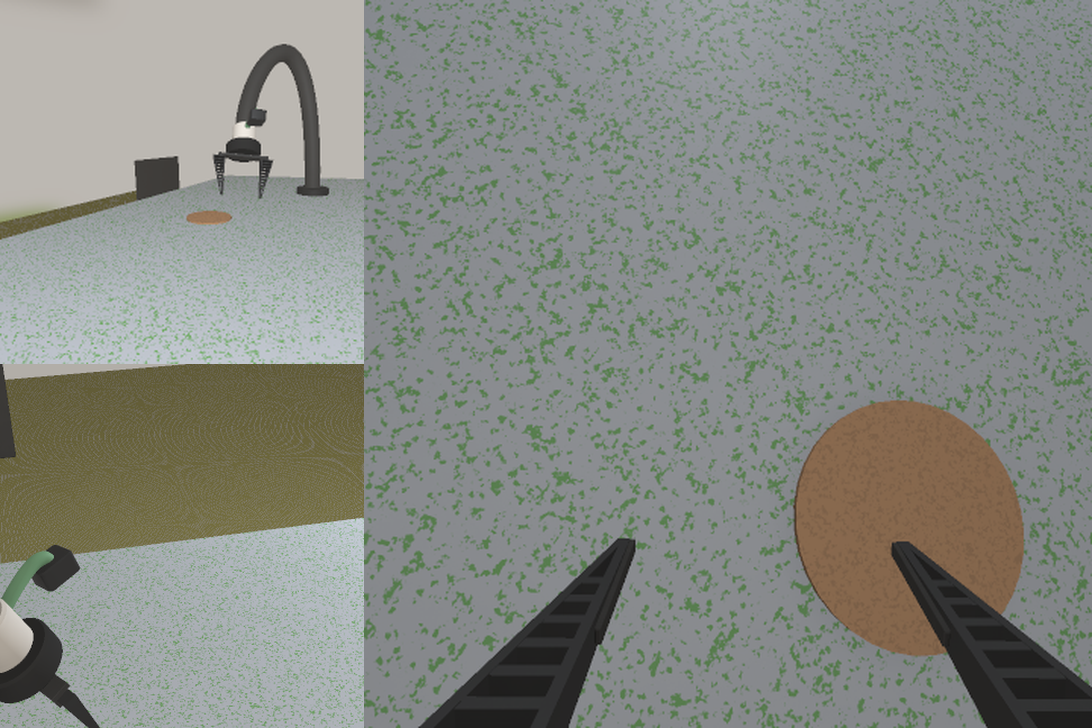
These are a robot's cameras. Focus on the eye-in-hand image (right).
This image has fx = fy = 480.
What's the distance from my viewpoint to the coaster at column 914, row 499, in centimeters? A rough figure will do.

About 20 cm.

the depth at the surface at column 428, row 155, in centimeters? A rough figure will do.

About 22 cm.

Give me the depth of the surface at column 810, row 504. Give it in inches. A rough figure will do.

About 8 in.

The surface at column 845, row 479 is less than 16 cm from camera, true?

No.

